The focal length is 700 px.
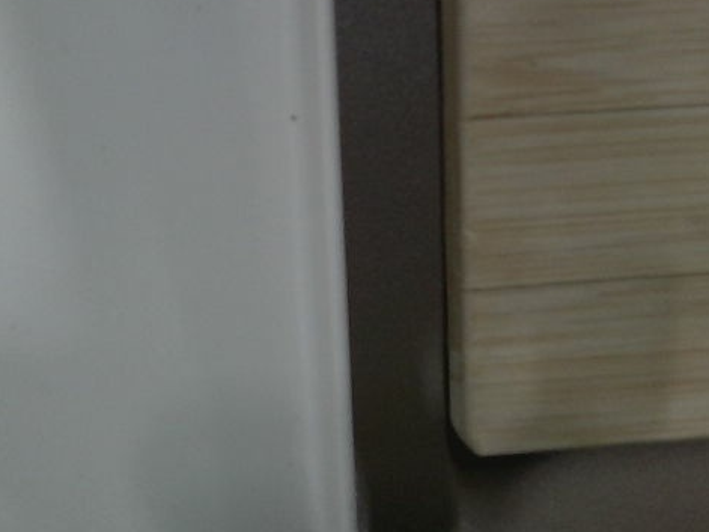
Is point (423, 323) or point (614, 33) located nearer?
point (614, 33)

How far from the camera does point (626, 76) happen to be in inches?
4.85

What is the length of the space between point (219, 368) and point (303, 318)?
0.021m

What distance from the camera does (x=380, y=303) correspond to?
0.143m

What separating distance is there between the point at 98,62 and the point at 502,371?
95 mm

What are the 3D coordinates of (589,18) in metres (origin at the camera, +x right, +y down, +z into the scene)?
(0.040, -0.042, 0.121)

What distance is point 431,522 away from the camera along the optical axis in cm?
15.4

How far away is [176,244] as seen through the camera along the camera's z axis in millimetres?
137

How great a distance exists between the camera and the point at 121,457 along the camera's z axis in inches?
5.73

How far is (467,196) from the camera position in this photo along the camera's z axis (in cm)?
12.5

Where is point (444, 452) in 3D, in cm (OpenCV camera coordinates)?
(1.9, 4.0, 15.1)

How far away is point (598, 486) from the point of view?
156 mm

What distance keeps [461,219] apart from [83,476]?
0.096 metres

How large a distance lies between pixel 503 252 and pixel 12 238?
9.4 cm

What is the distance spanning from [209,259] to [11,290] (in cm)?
4.0

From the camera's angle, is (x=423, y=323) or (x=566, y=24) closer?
(x=566, y=24)

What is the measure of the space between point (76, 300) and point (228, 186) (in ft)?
0.127

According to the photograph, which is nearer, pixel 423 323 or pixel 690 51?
pixel 690 51

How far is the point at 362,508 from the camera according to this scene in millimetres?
152

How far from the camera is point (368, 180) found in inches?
5.40

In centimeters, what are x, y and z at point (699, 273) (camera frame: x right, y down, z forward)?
(6.3, 0.1, 13.2)
